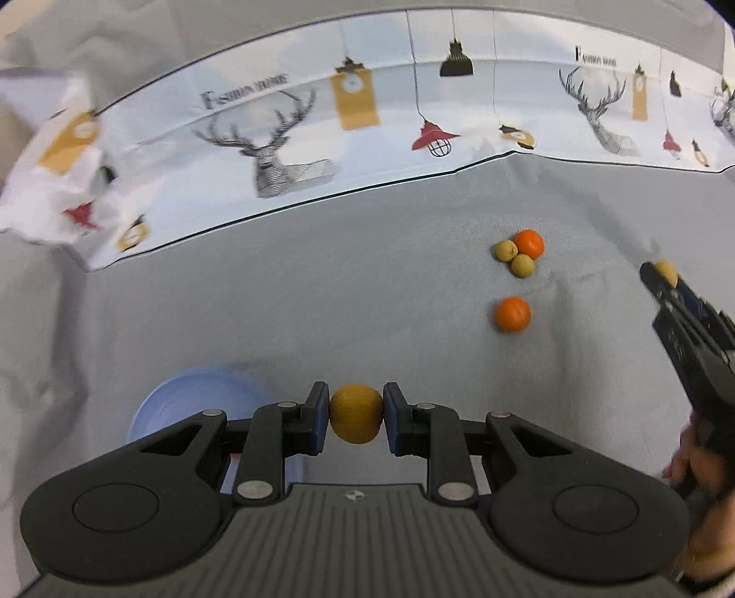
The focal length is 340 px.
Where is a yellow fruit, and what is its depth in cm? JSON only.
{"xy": [356, 414], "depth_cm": 12.9}
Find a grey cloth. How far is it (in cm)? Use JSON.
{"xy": [321, 299], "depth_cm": 36.6}
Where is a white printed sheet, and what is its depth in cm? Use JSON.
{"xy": [391, 115], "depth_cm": 46.6}
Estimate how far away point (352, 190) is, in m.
0.430
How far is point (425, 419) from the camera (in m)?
0.102
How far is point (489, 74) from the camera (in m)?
0.416
